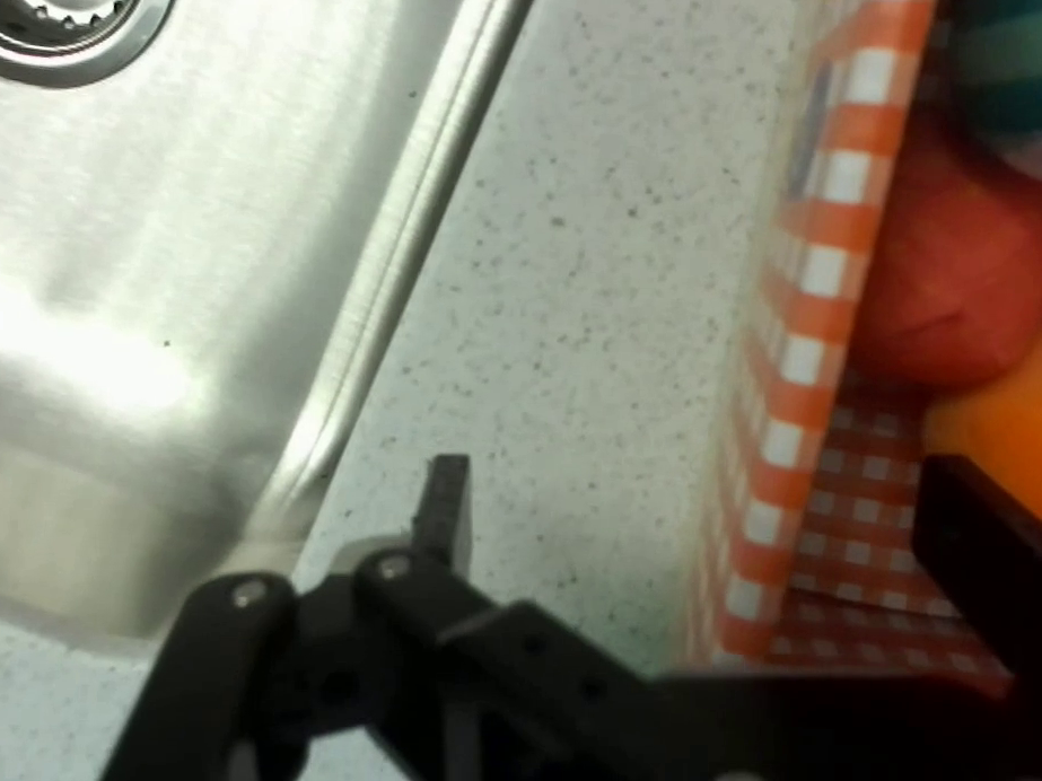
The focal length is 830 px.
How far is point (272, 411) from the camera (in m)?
0.348
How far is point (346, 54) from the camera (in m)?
0.324
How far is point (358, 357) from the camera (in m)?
0.332
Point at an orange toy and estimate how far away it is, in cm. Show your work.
Position in the image: (971, 240)
Edge pixels: (933, 384), (993, 160)
Apparent size = √((993 − 933)² + (384 − 160)²) = 232 px
Real size ≈ 4.5 cm
Depth = focal length × real size ÷ apparent size = 830 × 4.5 ÷ 232 = 16.1 cm
